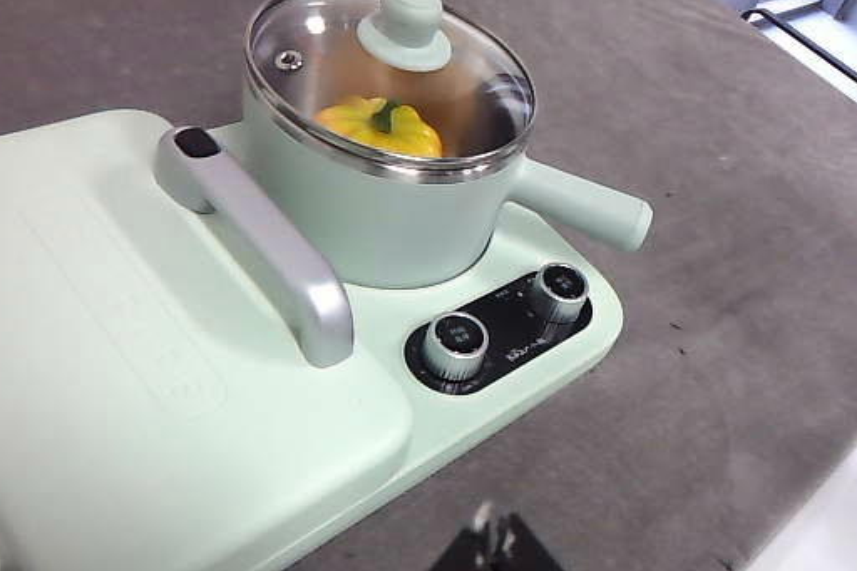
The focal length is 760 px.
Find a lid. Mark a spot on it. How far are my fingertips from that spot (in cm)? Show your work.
Where the fingertips would meet: pixel (500, 541), depth ≈ 12.3 cm
Lid: pixel (345, 49), depth ≈ 40.1 cm
Forward = object depth − fingertip depth = 40.1 − 12.3 = 27.8 cm
Right of the fingertips ≈ -7.9 cm
Down from the fingertips ≈ -19.3 cm
Total distance = √(forward² + right² + down²) = √(27.8² + (-7.9)² + (-19.3)²) = 34.8 cm
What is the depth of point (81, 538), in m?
0.276
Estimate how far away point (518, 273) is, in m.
0.465
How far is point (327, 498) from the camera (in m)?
0.316
